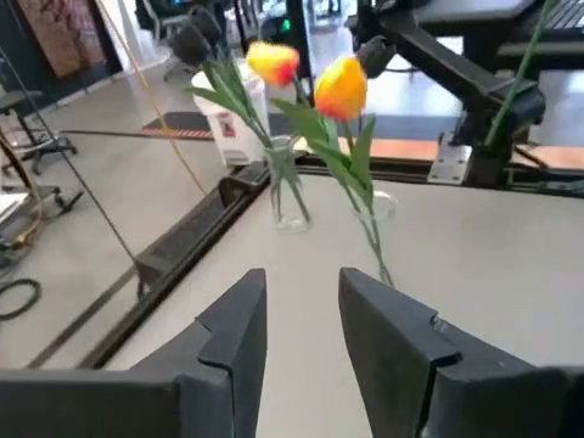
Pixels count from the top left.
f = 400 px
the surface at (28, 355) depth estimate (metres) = 1.58
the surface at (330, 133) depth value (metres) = 0.33
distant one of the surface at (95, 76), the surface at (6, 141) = surface at (95, 76)
